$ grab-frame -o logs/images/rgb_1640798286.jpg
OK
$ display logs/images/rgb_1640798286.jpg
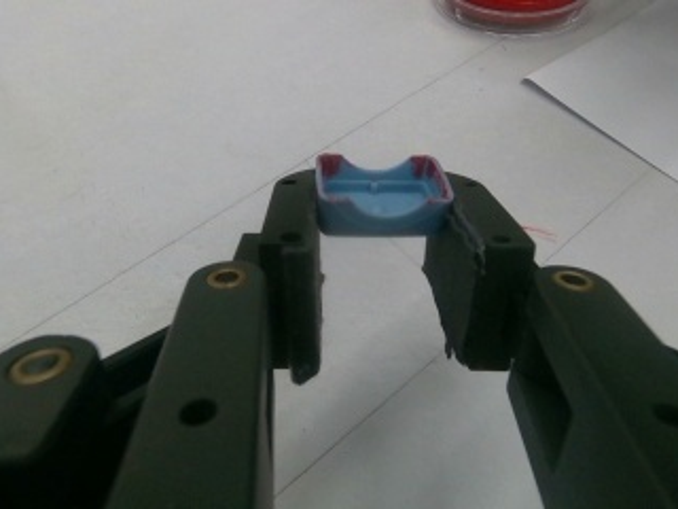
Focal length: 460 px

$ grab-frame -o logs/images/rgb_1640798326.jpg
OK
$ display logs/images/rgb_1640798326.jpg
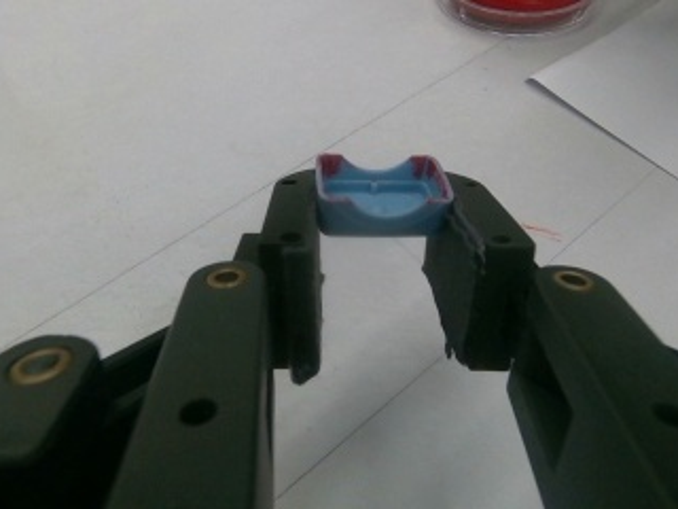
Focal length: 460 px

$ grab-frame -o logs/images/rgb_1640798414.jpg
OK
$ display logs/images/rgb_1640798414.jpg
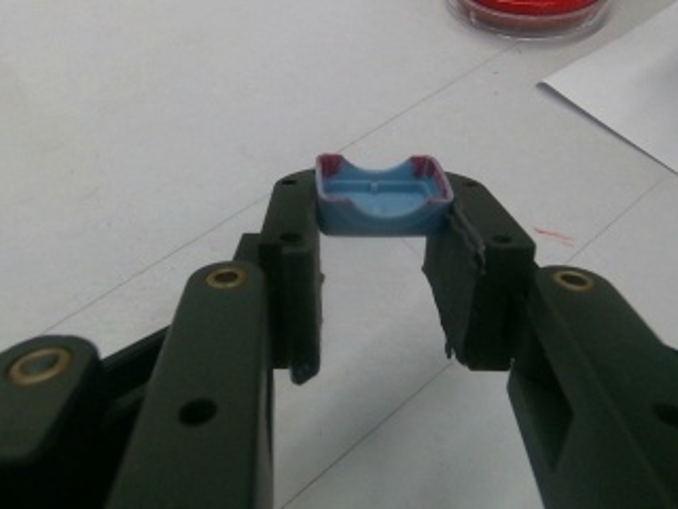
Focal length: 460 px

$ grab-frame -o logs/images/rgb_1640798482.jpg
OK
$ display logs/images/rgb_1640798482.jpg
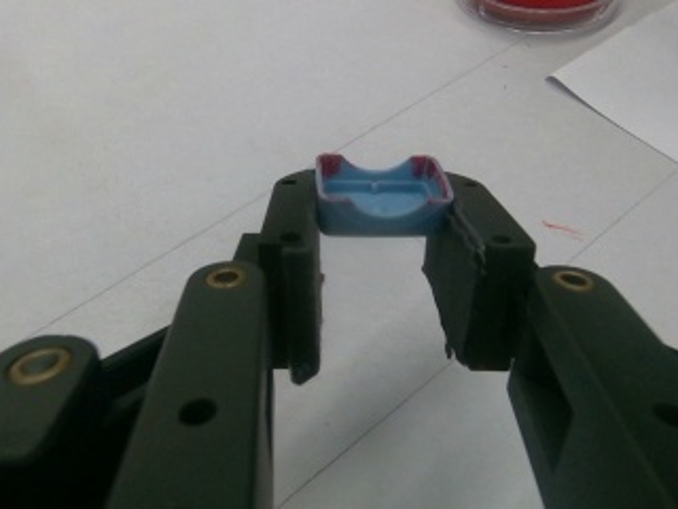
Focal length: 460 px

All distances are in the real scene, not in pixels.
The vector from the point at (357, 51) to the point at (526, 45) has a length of 3.2 inches.
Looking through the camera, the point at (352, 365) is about 5.5 inches away.
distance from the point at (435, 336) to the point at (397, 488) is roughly 1.8 inches
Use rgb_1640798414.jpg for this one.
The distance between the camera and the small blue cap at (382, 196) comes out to 3.4 inches.
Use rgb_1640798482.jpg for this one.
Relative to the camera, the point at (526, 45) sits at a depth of 8.5 inches.
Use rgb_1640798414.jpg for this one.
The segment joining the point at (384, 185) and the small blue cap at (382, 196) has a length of 0.1 inches.
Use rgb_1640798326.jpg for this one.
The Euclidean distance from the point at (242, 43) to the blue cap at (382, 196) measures 7.4 inches.
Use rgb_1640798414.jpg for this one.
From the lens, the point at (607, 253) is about 6.0 inches away.
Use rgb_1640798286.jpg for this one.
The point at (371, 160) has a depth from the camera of 7.3 inches.
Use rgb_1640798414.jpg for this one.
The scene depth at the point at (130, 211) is 7.1 inches.
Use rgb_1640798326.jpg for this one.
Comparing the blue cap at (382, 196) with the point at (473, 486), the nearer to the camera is the blue cap at (382, 196).
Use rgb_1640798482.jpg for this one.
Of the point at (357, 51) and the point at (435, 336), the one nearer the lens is the point at (435, 336).
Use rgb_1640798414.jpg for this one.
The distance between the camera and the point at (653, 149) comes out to 6.9 inches.
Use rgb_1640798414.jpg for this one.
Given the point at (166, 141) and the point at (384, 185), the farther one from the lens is the point at (166, 141).
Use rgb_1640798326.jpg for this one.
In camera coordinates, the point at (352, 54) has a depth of 8.8 inches.
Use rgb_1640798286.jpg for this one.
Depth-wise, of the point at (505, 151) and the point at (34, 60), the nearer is the point at (505, 151).
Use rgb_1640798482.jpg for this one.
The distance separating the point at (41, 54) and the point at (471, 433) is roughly 11.0 inches.
